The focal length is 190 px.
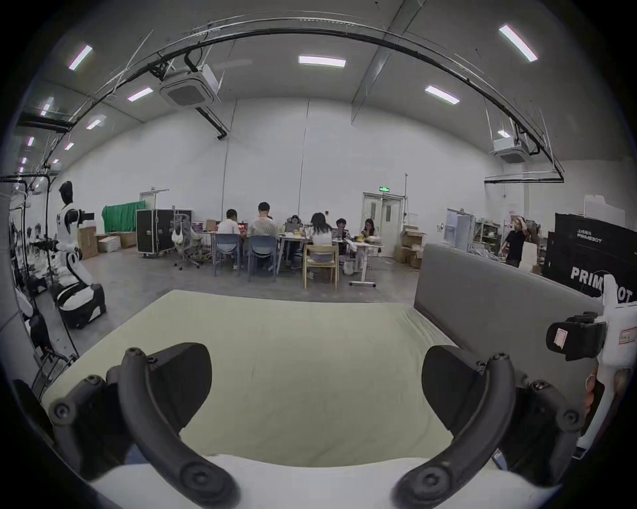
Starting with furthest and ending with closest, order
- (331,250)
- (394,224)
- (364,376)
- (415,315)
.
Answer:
(394,224) → (331,250) → (415,315) → (364,376)

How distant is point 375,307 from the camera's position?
134.9 centimetres

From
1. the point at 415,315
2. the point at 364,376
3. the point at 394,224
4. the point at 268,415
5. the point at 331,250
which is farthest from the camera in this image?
the point at 394,224

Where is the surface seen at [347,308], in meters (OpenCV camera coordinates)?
(0.206, 0.383, 1.330)

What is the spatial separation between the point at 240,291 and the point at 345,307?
1.929 m

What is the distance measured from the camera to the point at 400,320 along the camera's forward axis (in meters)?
1.142

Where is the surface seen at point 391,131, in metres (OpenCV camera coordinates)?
(2.656, -4.528, 5.604)

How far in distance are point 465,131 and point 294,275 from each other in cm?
873.4

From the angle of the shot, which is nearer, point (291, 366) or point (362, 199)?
point (291, 366)

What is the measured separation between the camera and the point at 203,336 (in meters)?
0.810

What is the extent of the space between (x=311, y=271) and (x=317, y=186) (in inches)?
132.76

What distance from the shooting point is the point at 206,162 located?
206.17 inches

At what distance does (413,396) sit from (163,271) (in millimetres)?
4371

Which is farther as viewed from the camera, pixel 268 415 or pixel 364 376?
pixel 364 376

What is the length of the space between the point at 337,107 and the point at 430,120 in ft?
12.052

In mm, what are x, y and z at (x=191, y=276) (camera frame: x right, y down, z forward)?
(-2374, 401, 3006)

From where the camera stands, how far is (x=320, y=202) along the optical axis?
233.33 inches

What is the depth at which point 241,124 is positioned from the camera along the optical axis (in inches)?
200.45

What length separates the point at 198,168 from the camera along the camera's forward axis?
5.237 metres

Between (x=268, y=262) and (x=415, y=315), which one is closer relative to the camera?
(x=415, y=315)

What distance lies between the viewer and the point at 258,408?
0.477 metres

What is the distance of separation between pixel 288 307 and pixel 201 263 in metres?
3.676

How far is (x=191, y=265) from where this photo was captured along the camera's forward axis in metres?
3.638
